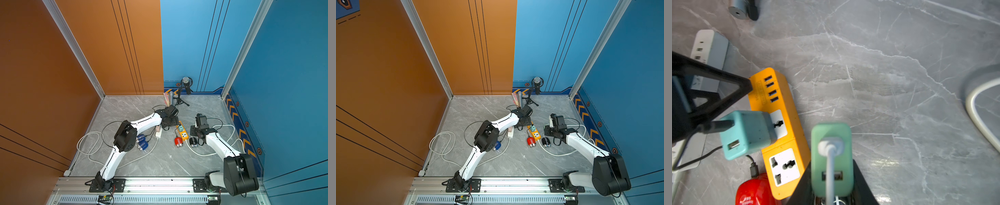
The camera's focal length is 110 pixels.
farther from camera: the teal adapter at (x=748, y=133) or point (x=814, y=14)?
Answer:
point (x=814, y=14)
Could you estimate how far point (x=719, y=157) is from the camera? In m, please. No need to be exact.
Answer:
0.19 m
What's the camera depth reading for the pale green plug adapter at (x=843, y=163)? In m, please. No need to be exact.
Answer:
0.07 m
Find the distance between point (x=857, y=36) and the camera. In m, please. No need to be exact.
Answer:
0.19 m
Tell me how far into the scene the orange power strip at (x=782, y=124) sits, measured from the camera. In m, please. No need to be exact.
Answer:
0.15 m
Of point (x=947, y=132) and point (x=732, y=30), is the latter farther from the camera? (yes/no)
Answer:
yes
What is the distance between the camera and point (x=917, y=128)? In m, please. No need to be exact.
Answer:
0.15 m
